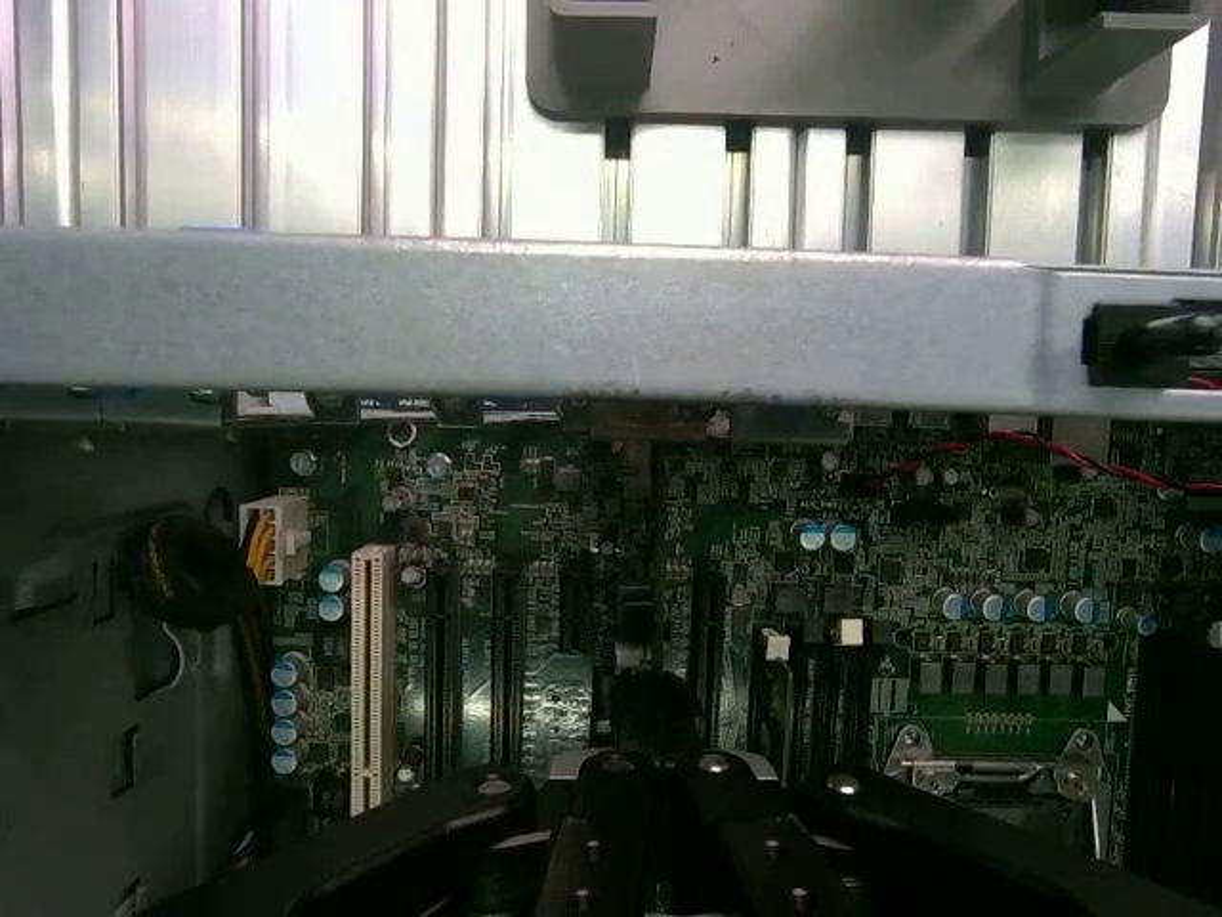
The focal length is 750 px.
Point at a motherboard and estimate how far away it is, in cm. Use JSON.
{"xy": [913, 597], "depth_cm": 23.5}
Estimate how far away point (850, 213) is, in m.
0.250
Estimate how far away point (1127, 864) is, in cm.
24.1
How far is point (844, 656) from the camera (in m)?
0.232
